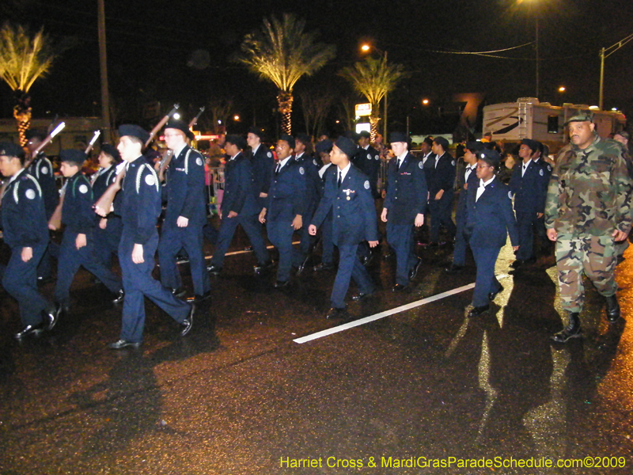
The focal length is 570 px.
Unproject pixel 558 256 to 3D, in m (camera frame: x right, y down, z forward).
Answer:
(2.25, 0.17, 5.26)

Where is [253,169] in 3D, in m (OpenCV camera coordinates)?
(-0.94, -1.01, 8.45)

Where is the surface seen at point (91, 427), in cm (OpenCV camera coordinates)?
(-146, 124, 367)

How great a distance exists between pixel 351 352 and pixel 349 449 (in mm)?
1562

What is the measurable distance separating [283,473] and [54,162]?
18447 millimetres

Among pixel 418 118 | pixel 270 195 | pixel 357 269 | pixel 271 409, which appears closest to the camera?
pixel 271 409

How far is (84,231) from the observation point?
592cm

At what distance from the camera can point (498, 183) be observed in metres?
6.19

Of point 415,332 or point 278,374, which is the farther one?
point 415,332

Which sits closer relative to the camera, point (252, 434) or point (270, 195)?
point (252, 434)

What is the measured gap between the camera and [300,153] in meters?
8.00

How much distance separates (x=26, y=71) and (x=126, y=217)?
26.2 metres

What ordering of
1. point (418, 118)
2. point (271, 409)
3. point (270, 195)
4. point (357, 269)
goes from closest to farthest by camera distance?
point (271, 409)
point (357, 269)
point (270, 195)
point (418, 118)

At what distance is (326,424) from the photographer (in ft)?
12.1

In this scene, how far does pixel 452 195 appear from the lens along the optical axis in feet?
33.6

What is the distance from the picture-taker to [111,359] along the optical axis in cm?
488

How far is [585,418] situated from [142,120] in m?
52.8

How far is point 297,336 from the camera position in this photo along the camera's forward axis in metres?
5.39

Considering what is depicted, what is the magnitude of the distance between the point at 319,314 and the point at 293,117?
67.4 metres

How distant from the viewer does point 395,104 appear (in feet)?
199

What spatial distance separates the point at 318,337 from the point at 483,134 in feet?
87.3

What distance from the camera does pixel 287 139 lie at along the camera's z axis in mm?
7590

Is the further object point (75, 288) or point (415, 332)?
point (75, 288)
